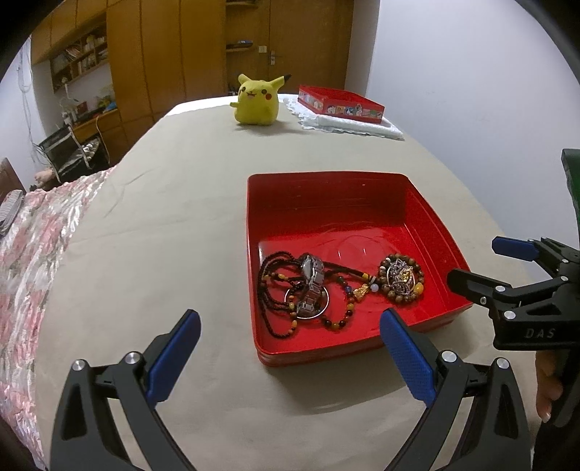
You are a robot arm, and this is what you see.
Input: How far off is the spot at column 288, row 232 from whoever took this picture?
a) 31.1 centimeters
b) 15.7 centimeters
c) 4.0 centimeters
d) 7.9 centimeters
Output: a
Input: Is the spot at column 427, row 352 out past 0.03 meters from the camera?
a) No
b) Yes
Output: b
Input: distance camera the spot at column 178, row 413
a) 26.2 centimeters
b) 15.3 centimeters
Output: b
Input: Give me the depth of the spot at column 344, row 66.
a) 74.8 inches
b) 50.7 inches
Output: a
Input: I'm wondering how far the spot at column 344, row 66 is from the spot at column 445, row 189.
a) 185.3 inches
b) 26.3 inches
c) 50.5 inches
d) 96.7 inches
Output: d
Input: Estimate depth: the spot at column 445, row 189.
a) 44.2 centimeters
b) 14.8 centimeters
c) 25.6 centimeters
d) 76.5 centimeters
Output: a
